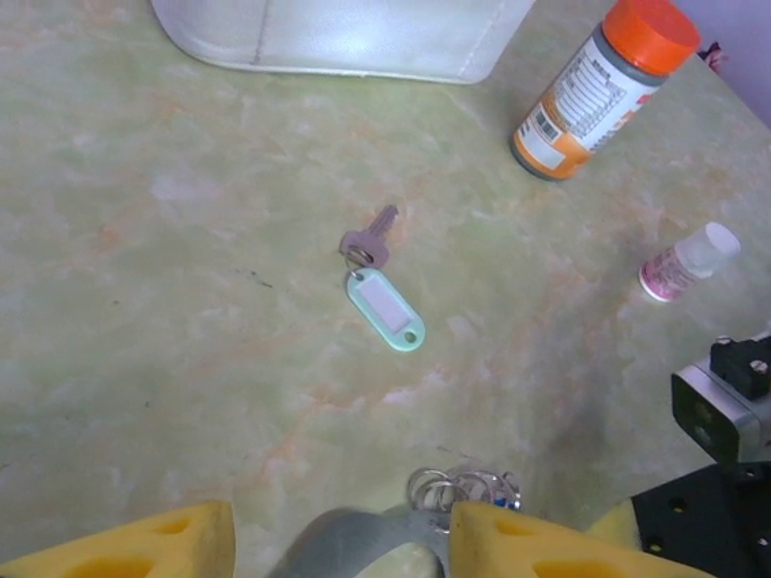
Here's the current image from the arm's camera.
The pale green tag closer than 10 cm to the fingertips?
No.

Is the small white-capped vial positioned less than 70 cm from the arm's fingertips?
Yes.

